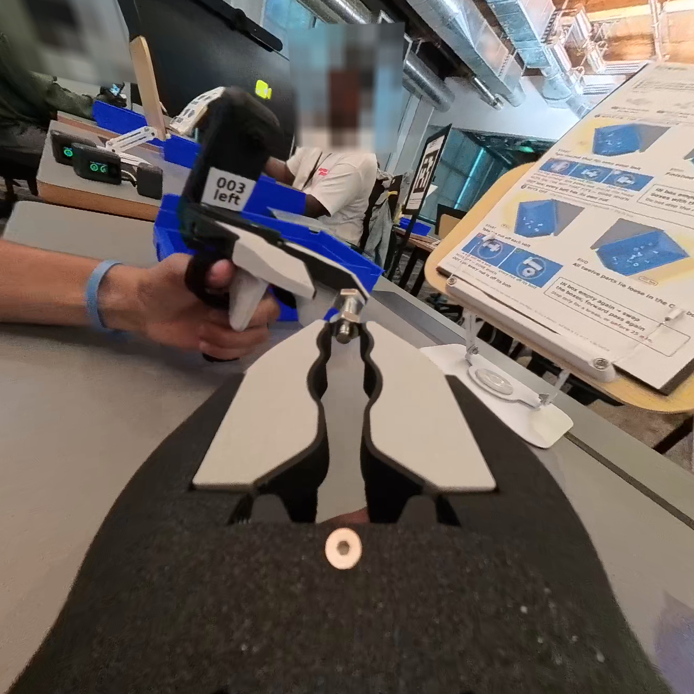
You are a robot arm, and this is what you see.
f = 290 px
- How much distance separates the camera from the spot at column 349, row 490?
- roughly 23.0 cm
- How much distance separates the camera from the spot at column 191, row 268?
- roughly 19.3 cm
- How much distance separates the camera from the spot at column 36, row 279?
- roughly 24.2 cm
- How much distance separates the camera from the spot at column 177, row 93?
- roughly 289.5 cm
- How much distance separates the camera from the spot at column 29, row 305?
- roughly 24.4 cm
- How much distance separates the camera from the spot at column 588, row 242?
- roughly 34.9 cm
